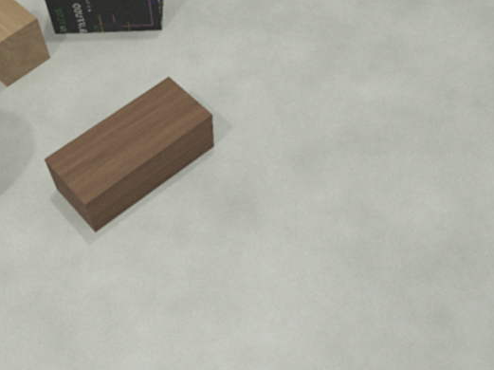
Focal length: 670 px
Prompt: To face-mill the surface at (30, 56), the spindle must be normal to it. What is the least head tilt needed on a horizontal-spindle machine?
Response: 0 degrees.

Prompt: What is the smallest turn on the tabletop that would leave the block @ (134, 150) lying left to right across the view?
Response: 43 degrees.

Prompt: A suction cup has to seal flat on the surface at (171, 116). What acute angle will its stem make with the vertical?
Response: 0 degrees.

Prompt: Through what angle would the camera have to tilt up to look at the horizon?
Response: 57 degrees.

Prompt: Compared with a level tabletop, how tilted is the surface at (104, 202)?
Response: 90 degrees.

